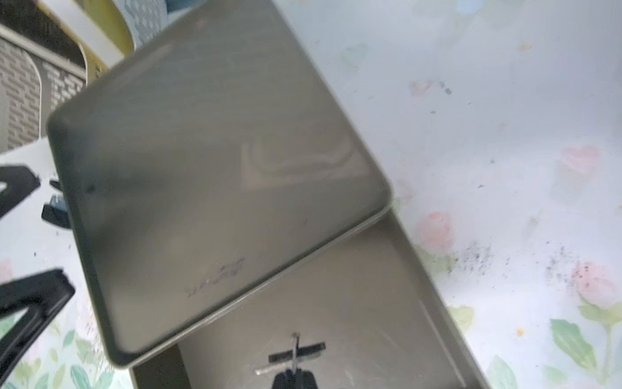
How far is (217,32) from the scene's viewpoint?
233mm

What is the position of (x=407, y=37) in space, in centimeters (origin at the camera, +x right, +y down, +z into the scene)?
(13.2, -20.4, 44.6)

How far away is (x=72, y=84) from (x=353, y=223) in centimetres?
56.8

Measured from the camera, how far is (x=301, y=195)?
0.189m

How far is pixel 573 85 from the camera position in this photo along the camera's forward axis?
39.3 cm

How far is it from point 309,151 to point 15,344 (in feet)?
0.566

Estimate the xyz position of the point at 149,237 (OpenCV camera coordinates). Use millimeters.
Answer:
(-112, 28, 196)

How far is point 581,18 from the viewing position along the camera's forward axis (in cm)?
41.4

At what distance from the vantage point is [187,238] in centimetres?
19.2

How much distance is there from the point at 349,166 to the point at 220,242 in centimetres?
9.4

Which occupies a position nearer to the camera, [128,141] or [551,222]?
[128,141]

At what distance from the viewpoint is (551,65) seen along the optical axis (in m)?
0.404

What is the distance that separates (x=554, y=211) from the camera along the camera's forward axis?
1.180 feet

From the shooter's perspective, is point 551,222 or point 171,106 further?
point 551,222

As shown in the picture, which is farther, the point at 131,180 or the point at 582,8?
the point at 582,8

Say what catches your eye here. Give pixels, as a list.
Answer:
- small key (274, 371)

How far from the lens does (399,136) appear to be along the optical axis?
41.0 cm

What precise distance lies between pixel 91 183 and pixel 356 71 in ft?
1.181
